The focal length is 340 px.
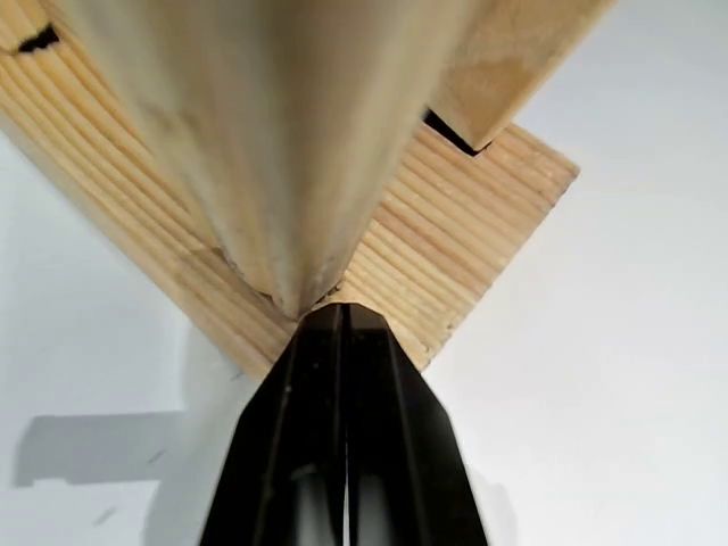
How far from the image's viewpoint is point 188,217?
4.51 inches

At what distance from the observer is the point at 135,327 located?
11.9 centimetres

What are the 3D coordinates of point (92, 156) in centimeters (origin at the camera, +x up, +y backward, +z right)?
(4.7, -11.9, -8.9)

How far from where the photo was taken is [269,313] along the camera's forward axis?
0.354ft

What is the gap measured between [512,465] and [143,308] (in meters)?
0.136

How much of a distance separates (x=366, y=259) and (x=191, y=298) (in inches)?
2.24

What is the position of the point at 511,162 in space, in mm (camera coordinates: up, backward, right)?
(52, -136, 62)

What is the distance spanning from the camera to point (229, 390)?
115 mm

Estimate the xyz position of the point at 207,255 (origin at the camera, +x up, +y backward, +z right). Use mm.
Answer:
(12, -111, -47)

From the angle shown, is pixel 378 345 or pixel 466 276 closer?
pixel 378 345

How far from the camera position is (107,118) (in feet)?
0.409

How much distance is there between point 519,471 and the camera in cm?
11.3

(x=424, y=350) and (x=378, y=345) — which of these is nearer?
(x=378, y=345)

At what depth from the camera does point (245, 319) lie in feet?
0.348

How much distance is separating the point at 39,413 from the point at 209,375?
0.049 meters

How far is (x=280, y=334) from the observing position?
106 mm

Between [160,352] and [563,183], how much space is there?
0.159 metres

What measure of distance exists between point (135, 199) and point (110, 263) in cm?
2.9

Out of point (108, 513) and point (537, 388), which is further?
point (537, 388)

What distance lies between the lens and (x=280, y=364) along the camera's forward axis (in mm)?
72

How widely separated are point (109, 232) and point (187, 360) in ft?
0.163
